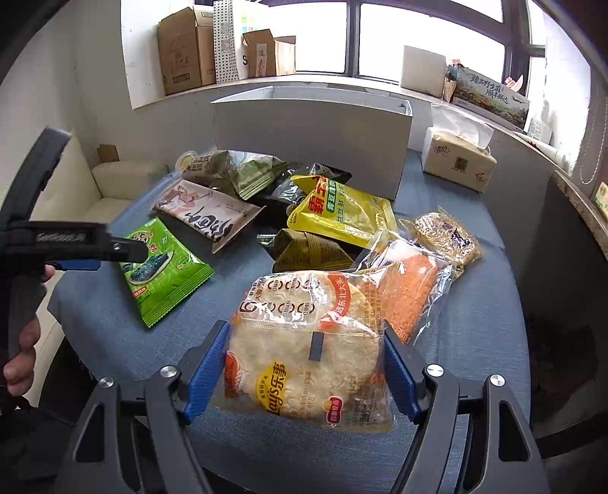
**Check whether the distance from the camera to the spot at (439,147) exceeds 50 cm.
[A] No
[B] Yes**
[A] No

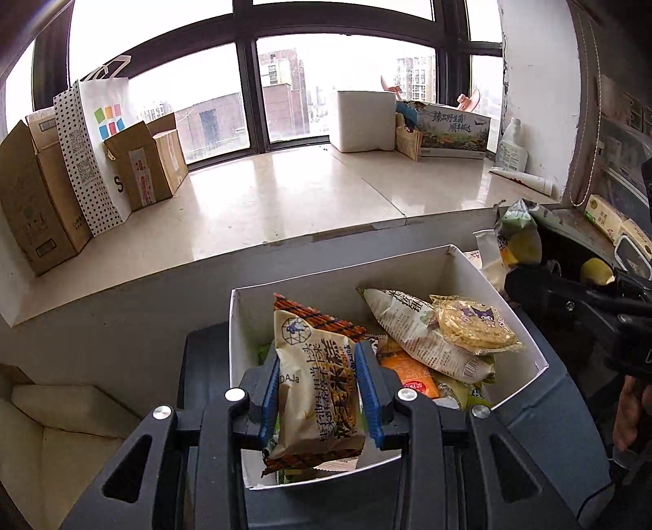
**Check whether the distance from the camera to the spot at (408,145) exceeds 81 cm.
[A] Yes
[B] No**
[B] No

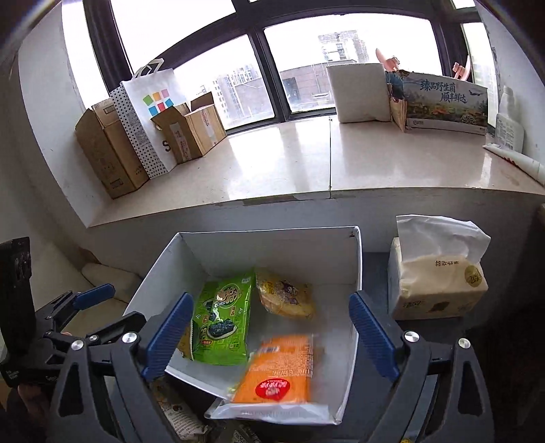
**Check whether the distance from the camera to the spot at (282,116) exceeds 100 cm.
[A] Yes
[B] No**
[B] No

